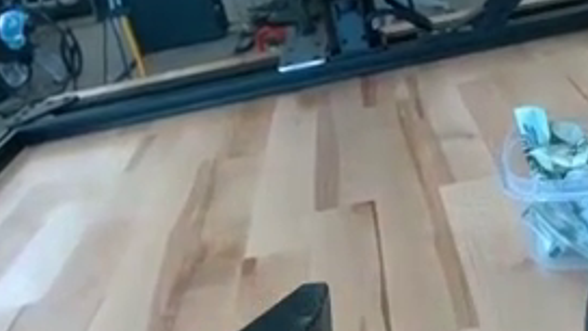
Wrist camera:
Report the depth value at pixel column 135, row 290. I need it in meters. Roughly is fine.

0.45 meters

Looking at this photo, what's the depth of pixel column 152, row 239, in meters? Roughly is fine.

0.50 meters

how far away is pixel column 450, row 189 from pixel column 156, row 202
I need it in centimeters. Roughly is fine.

23 centimeters

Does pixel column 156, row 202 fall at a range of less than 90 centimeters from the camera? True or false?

True

